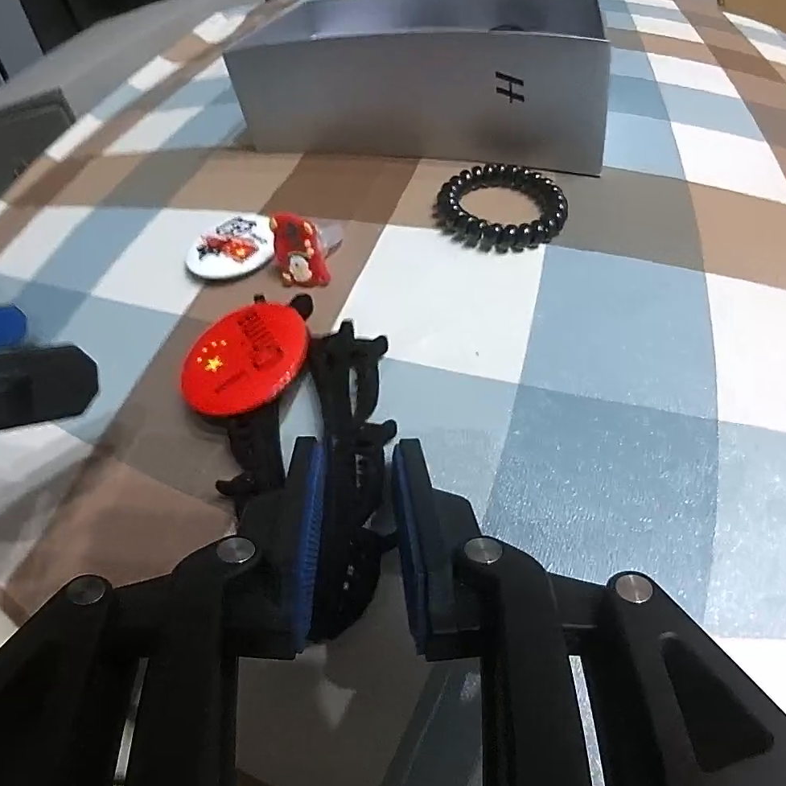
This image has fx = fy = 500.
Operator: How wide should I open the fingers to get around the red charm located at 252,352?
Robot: approximately 4.2 centimetres
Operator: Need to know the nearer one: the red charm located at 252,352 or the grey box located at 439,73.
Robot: the red charm
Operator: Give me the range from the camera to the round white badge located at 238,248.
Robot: approximately 19.9 centimetres
